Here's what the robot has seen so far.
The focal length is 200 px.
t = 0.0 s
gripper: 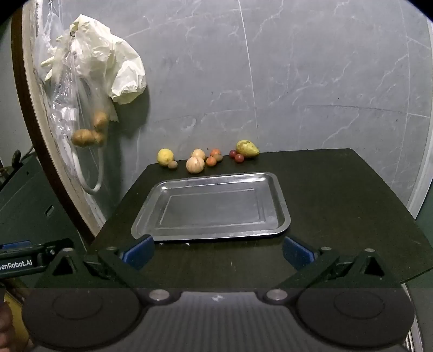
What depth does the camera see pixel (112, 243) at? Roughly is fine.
13 inches
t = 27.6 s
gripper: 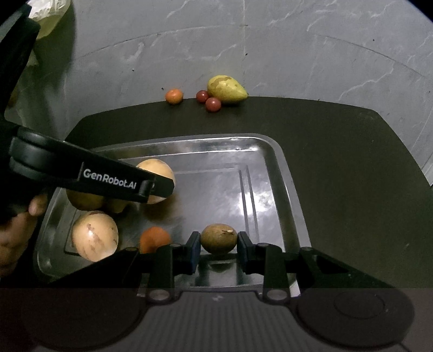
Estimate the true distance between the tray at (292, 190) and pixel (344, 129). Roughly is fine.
8 inches
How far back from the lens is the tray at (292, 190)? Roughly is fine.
7 inches
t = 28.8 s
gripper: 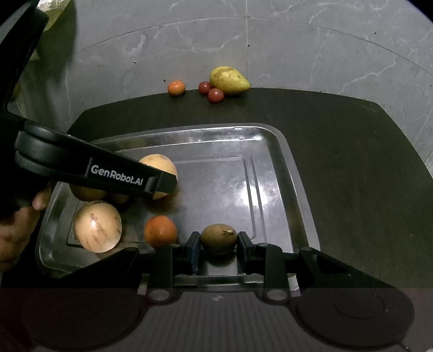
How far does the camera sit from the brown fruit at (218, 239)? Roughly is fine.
5 inches
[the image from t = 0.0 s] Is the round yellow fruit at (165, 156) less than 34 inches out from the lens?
yes
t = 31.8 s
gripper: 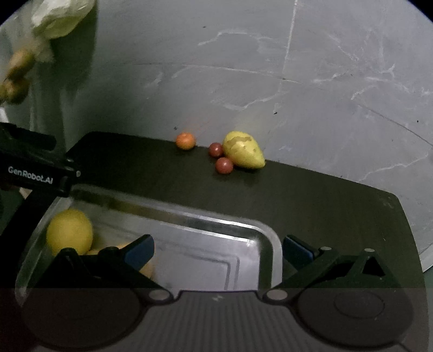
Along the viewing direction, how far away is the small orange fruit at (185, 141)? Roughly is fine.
12 inches
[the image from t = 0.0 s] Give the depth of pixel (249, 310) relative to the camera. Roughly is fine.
2 inches
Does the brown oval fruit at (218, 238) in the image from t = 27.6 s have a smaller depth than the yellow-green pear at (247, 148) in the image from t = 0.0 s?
yes
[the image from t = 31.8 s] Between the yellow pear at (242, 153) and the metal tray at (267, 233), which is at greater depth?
the yellow pear
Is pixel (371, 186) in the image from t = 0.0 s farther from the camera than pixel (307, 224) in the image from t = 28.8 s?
yes
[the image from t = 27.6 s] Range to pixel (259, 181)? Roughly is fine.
8 inches
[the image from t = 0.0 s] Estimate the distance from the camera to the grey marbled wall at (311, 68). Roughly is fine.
16 inches
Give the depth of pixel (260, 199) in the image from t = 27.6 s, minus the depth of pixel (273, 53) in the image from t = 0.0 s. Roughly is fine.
-9 inches
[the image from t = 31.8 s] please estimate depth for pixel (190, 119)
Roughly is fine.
12 inches
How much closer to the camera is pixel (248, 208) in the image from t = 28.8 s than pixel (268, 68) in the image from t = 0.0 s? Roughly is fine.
10 inches
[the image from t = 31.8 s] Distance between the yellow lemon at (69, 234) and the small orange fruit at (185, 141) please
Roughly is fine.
9 inches
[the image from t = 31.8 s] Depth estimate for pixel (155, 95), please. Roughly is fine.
11 inches
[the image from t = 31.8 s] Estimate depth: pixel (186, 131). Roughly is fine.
13 inches
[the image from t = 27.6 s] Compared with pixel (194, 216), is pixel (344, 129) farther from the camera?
yes
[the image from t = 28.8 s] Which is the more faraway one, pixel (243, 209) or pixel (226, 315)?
pixel (243, 209)
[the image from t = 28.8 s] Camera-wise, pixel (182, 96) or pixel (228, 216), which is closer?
pixel (228, 216)
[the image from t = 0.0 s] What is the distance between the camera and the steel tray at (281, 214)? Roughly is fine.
13 inches
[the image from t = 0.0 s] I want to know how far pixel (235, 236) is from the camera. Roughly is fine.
12 inches
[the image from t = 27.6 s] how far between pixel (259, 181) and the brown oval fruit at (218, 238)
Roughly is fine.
4 inches
